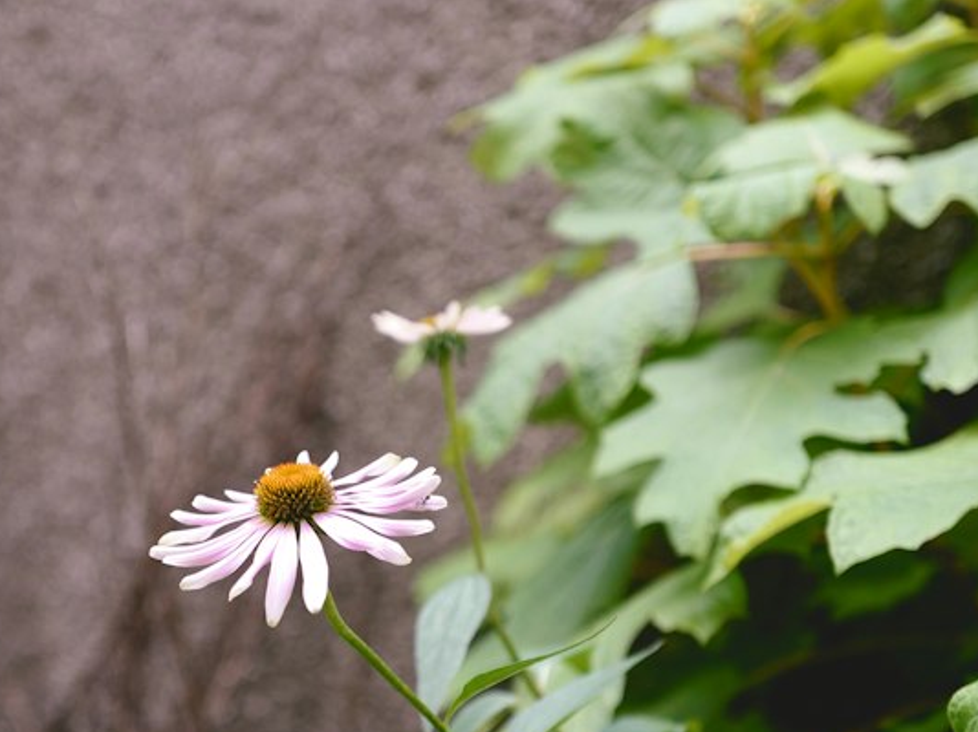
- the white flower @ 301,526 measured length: 8 cm
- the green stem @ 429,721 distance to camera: 53 cm
